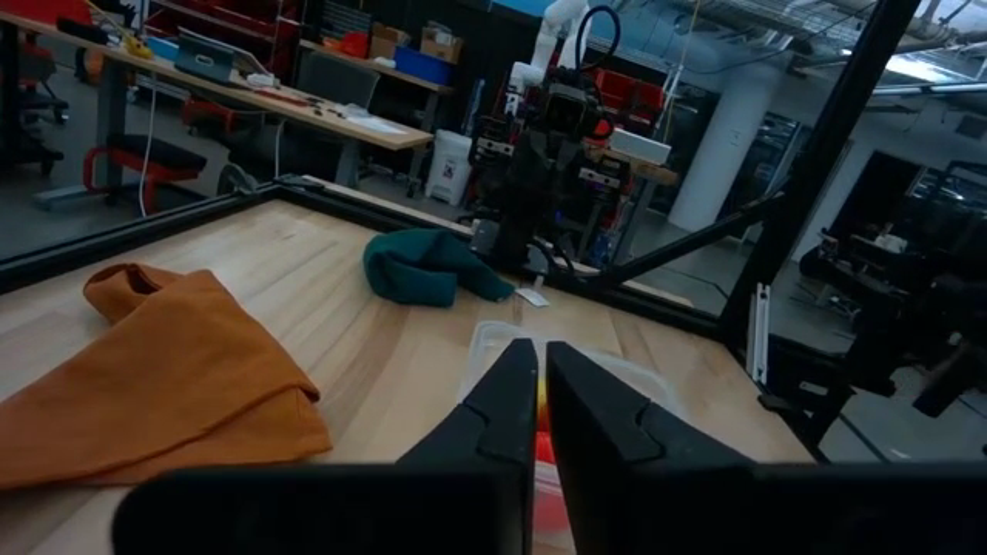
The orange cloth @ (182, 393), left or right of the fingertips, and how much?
8.1in to the left or so.
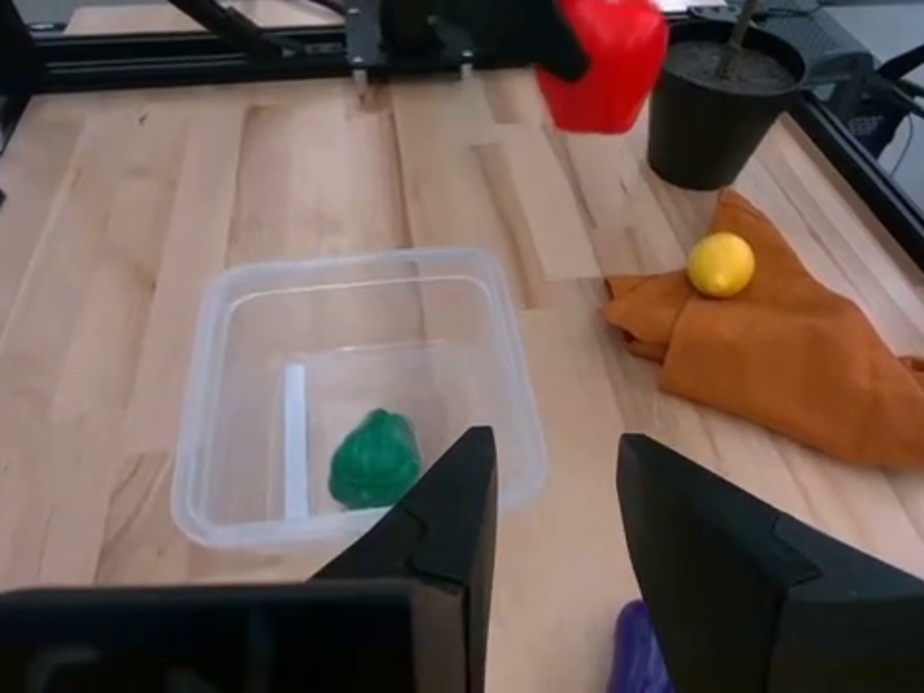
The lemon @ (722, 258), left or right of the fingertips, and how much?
5.8in to the right or so.
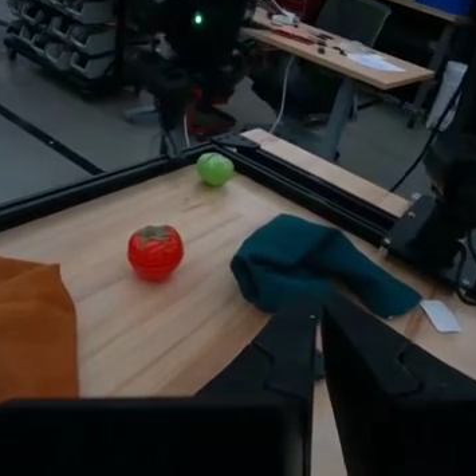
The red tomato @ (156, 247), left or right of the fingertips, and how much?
5.1in to the left or so.
